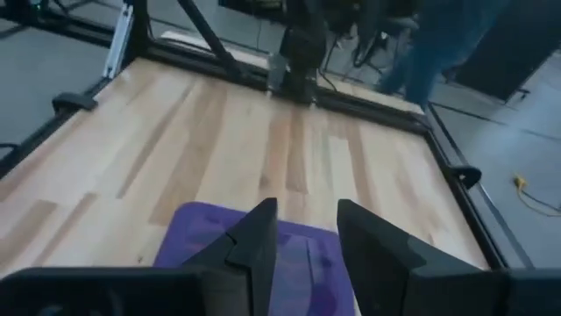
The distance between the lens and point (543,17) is 296.8 cm.
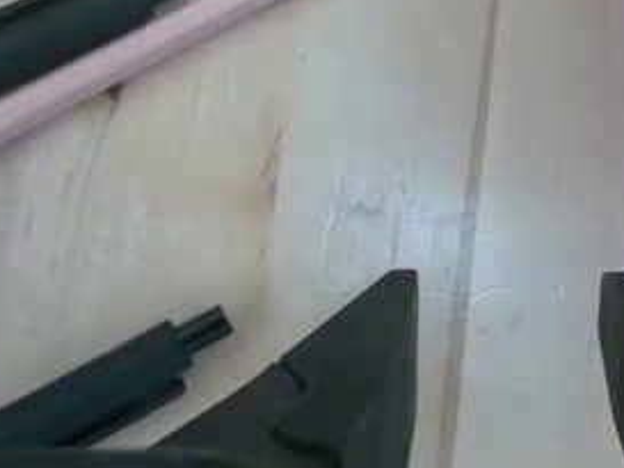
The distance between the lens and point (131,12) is 14.6 cm.
